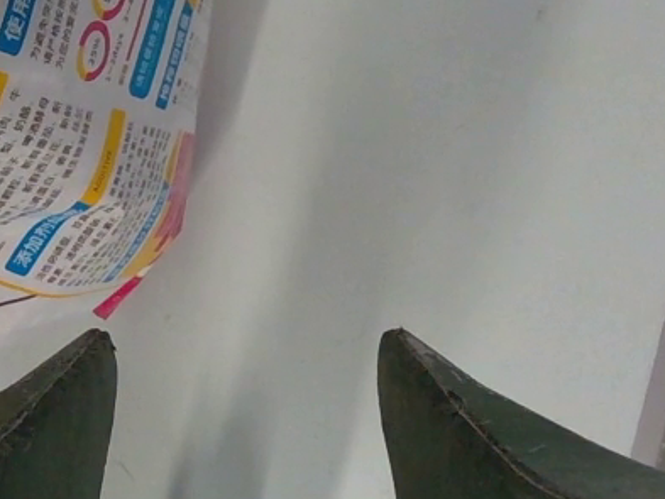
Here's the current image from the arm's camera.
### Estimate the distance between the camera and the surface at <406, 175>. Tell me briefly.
41.4 centimetres, roughly.

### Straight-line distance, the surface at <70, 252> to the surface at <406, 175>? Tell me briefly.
approx 21.2 centimetres

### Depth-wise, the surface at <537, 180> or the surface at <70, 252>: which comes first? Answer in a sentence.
The closer one is the surface at <70, 252>.

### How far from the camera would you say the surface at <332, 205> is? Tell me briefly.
Approximately 41.2 centimetres.

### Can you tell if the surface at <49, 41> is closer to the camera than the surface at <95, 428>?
no

